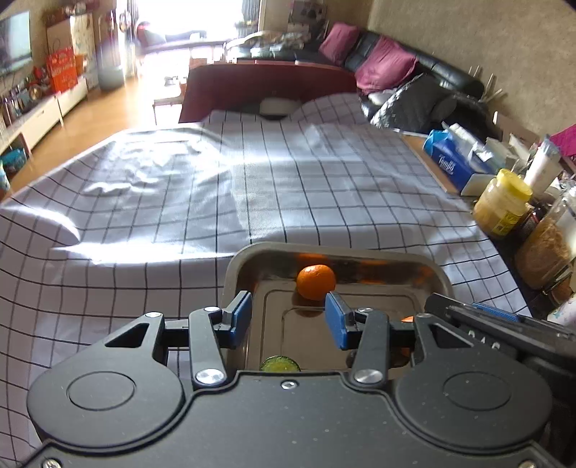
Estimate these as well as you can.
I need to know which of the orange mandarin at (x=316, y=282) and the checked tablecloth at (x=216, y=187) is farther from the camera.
I think the checked tablecloth.
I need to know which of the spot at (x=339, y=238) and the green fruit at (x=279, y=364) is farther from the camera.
I think the spot at (x=339, y=238).
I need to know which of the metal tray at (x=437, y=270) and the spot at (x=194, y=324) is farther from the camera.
I think the metal tray at (x=437, y=270).
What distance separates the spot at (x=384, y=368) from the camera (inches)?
About 2.4 inches.
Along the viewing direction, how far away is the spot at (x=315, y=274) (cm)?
Somewhere near 26.2 centimeters.
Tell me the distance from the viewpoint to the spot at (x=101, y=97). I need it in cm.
Approximately 243.7 centimeters.
